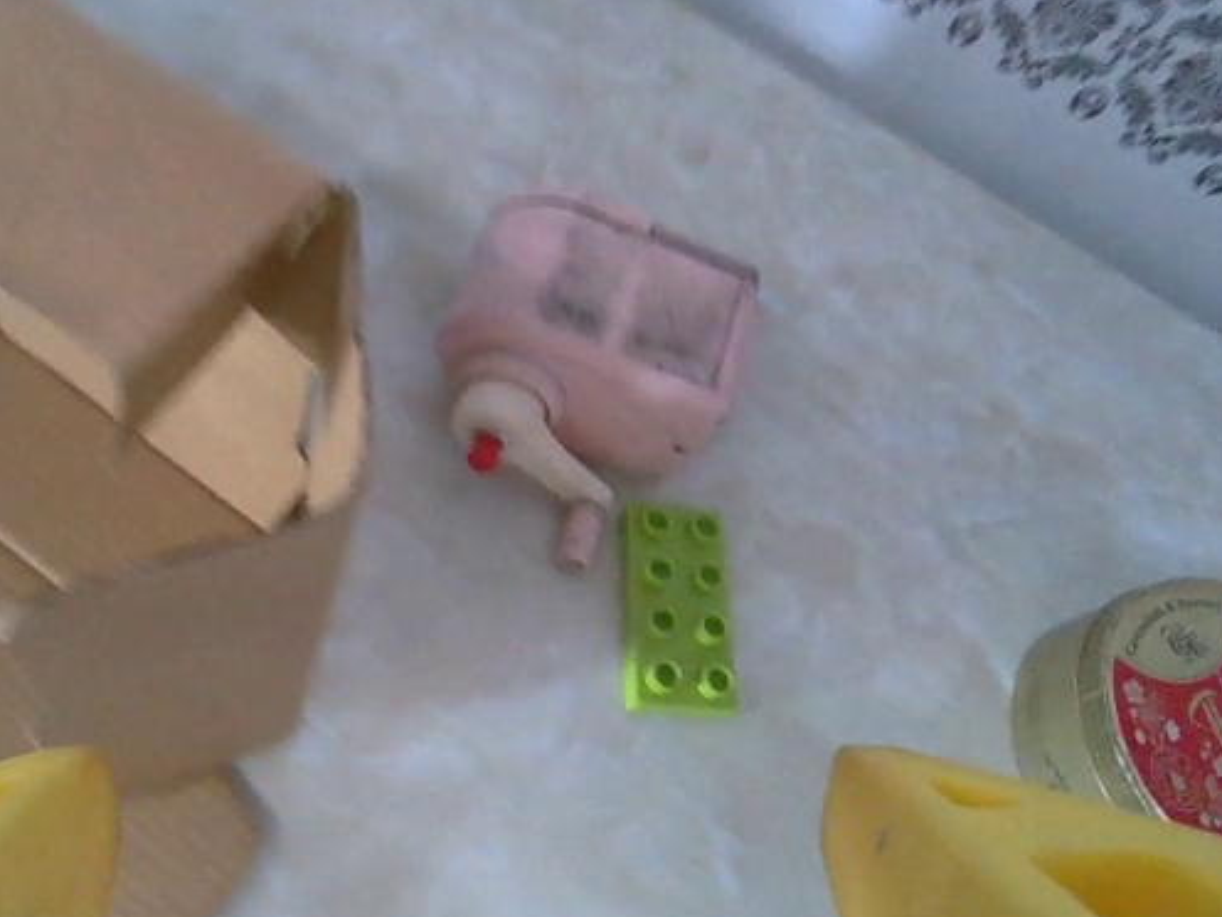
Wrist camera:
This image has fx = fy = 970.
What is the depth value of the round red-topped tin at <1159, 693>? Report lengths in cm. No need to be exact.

28

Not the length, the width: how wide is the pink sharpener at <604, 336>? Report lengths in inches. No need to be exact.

3

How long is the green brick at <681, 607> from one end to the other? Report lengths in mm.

64

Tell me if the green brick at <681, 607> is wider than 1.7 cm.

Yes

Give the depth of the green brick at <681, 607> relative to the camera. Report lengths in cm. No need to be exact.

29

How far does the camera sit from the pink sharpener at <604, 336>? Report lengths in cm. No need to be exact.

28

